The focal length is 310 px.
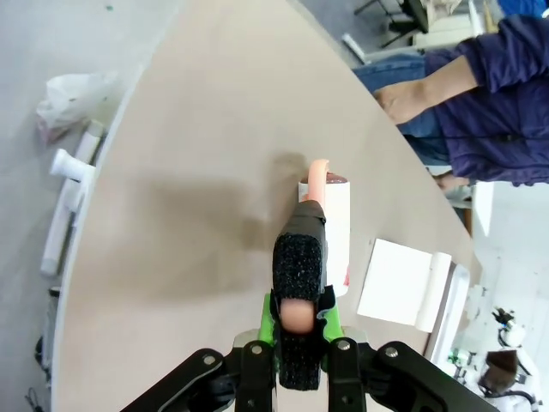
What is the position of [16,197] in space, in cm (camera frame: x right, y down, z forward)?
(-75.2, -3.6, 68.1)

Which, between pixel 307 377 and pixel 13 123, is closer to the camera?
pixel 307 377

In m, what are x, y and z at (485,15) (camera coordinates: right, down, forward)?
(1.820, -1.680, 1.845)

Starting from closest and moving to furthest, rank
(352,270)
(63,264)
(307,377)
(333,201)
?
(307,377), (333,201), (352,270), (63,264)

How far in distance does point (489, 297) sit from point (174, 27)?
3819 mm

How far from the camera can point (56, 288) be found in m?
0.77

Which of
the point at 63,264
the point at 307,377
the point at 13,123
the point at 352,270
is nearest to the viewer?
the point at 307,377

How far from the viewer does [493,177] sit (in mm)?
589

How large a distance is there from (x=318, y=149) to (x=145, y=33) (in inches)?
37.36

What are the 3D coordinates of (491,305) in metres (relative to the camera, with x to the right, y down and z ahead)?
(2.421, 1.066, 2.746)

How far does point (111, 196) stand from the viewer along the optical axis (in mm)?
163

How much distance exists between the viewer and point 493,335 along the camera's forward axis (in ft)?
8.12

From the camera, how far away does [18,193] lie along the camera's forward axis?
68.4 centimetres

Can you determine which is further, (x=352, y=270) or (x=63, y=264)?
(x=63, y=264)

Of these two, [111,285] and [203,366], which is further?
[111,285]

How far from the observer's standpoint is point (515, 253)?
2739mm

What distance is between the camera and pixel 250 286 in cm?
24.3

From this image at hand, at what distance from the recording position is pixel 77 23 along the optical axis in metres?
0.71

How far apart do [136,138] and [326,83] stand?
7.72 inches

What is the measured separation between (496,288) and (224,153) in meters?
3.75

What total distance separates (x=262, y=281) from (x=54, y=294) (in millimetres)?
817

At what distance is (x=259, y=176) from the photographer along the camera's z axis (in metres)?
0.24

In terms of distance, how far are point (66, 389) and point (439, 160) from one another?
0.80m
